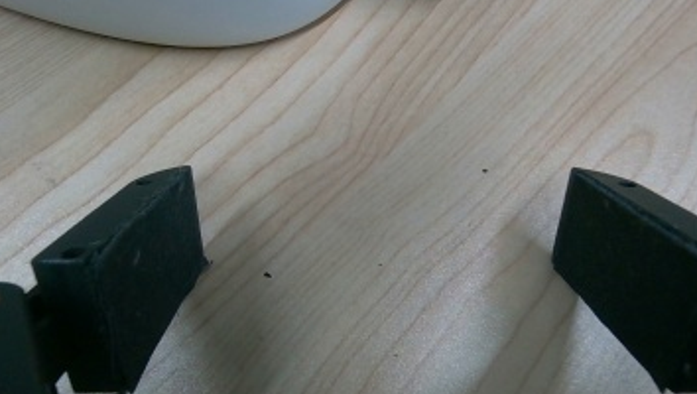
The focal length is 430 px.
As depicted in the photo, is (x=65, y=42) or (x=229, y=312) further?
(x=65, y=42)

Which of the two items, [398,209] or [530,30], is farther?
[530,30]

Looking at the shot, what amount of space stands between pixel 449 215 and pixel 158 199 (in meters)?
0.065

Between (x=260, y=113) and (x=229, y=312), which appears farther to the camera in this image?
(x=260, y=113)

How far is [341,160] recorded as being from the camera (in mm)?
111

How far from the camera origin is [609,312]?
74mm

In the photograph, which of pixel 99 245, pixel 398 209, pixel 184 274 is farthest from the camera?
pixel 398 209

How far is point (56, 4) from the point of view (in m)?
0.121

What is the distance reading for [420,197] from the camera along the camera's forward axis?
0.107 m

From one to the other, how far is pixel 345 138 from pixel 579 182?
0.057m

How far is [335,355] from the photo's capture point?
3.59 inches

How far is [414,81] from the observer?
4.78 inches

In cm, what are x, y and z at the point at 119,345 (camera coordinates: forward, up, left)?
(6.3, -2.2, 3.4)

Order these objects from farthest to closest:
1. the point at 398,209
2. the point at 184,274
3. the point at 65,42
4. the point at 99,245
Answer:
the point at 65,42 > the point at 398,209 > the point at 184,274 > the point at 99,245

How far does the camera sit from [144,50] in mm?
125

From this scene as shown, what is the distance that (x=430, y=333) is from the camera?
9.3cm

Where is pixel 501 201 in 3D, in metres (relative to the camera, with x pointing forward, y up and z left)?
(0.106, -0.001, -0.038)

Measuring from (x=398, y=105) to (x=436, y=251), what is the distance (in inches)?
1.66

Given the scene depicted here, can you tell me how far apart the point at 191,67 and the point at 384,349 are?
0.305ft

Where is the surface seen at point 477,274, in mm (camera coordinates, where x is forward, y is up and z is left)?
(99, -18, -30)

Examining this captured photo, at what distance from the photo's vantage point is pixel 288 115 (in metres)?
0.117

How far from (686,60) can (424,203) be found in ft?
0.306

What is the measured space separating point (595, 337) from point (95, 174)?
12.6 cm
